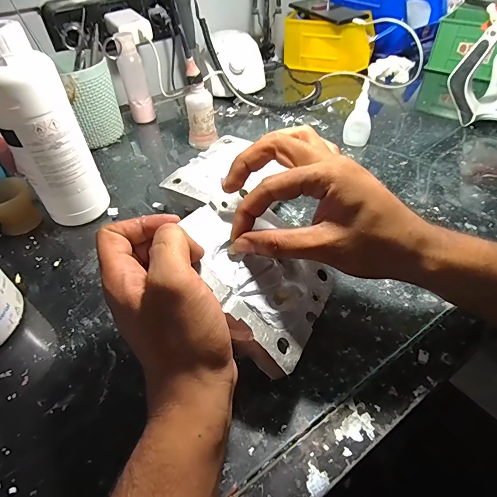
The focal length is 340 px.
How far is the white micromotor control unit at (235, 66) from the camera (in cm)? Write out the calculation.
Edges: (231, 29), (231, 96)
Real size: about 12.3 cm
Size in pixels = 96 - 29 = 67 px
Distance = focal length * real size / size in pixels = 340 * 12.3 / 67 = 62.4 cm
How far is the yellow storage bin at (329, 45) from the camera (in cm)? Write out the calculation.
Edges: (283, 43), (374, 43)
Real size: about 18.1 cm
Size in pixels = 374 - 283 = 91 px
Distance = focal length * real size / size in pixels = 340 * 18.1 / 91 = 67.6 cm
